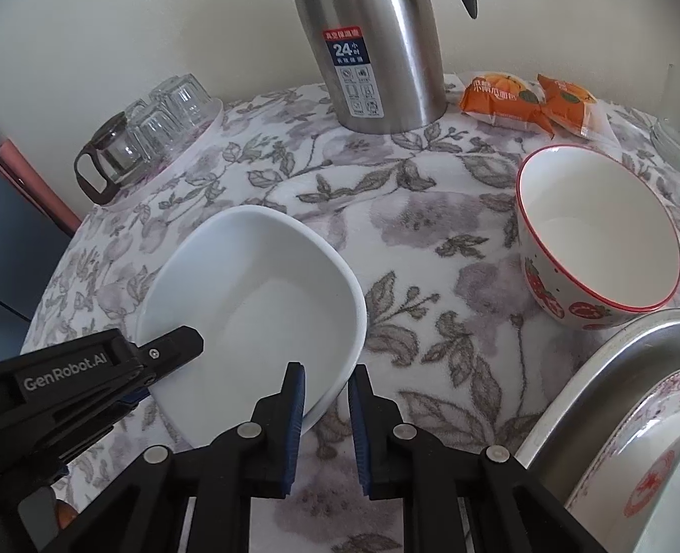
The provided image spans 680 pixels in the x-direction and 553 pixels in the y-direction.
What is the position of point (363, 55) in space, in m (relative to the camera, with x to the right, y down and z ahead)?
(0.023, -0.191, 0.216)

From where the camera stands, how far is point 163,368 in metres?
0.124

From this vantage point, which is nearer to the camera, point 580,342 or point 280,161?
point 580,342

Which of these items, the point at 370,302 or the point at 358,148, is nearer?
the point at 370,302

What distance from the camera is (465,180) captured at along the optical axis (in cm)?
21.7

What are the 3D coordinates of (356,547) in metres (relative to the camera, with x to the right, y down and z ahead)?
(0.011, 0.145, 0.118)

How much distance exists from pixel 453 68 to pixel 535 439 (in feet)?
1.463

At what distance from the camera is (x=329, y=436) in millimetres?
157

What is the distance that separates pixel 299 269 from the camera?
154mm

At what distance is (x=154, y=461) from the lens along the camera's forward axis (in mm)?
56

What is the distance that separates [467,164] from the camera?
222 mm

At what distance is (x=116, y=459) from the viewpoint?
0.569 feet

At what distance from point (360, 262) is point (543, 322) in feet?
0.423

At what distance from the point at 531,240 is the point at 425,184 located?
0.120 metres

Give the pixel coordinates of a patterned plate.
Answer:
(641, 444)

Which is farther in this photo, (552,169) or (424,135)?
(424,135)

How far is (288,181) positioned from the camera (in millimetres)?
273

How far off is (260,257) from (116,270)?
0.261 metres
